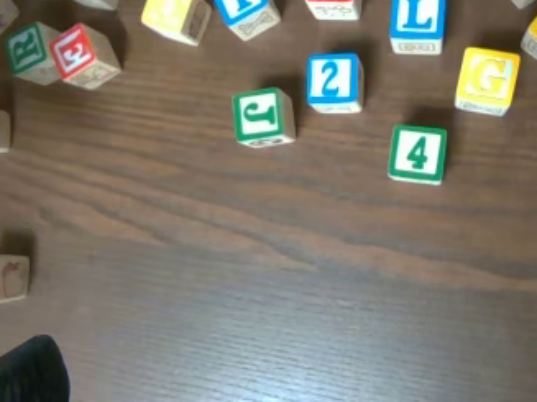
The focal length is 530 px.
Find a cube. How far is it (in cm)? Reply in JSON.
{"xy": [265, 125], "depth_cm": 32.2}
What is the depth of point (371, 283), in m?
0.331
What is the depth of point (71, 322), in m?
0.372
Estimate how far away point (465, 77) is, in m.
0.300
